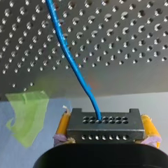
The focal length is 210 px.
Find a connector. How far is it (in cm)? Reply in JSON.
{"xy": [106, 134], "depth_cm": 11.1}
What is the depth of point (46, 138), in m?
0.551
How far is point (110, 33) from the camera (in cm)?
27.4
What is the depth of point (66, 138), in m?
0.113
